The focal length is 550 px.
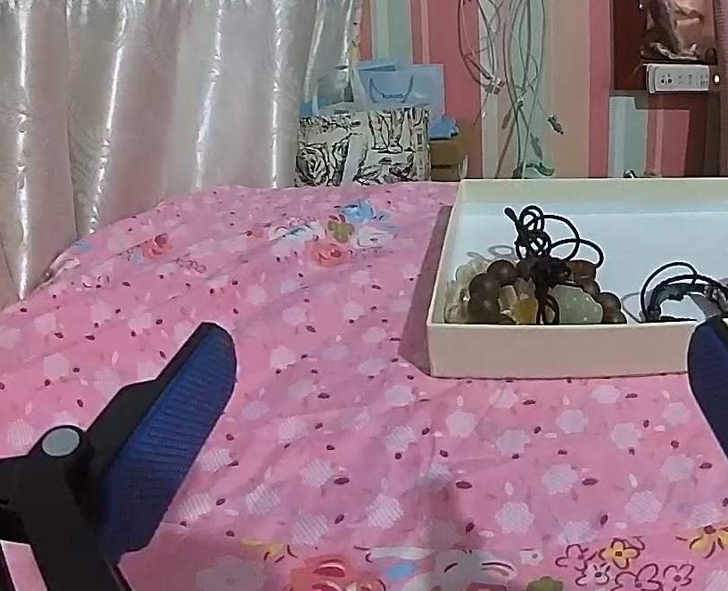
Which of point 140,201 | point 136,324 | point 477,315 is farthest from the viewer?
point 140,201

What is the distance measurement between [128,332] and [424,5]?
1029 millimetres

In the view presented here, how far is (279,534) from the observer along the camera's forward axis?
0.686ft

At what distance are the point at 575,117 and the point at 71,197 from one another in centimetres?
102.8

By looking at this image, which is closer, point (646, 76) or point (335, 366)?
point (335, 366)

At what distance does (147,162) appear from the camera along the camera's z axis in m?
0.579

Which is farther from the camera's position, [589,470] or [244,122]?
[244,122]

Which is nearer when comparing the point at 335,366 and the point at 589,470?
the point at 589,470

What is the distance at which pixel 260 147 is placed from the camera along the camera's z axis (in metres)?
0.684

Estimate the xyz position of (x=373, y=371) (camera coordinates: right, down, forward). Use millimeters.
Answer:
(4, 42, 305)

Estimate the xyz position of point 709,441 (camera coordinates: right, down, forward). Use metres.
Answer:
(0.152, 0.076, 0.213)

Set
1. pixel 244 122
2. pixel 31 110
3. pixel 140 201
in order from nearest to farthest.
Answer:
1. pixel 31 110
2. pixel 140 201
3. pixel 244 122

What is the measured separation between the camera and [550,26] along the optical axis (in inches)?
40.38

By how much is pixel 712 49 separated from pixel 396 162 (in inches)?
30.46

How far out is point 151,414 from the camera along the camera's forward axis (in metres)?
0.082

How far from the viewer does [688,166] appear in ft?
3.576

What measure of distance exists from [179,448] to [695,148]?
1.301 meters

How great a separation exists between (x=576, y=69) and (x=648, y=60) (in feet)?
0.546

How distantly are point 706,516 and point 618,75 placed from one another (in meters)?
1.112

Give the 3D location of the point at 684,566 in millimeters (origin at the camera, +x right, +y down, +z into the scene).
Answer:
(109, 108, 161)

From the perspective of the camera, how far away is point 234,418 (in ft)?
0.902

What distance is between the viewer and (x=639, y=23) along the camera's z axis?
96.8 centimetres

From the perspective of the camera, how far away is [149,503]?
78 millimetres
